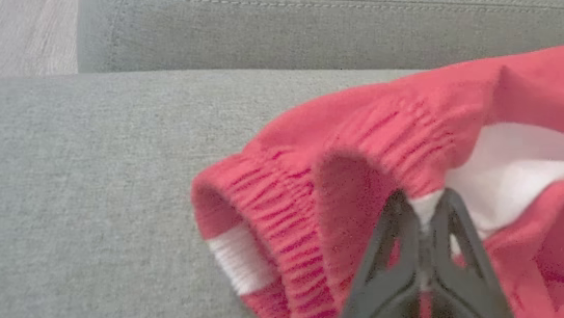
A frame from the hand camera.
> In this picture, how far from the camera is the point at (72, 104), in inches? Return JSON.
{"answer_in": 10}
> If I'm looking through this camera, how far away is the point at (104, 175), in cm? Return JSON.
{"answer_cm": 21}
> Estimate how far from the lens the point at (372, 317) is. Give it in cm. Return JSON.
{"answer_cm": 7}
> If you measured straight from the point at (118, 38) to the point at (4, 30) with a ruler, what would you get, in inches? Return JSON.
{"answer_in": 24}
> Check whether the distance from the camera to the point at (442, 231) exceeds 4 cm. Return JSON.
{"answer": true}
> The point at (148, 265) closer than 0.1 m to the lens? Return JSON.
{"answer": false}
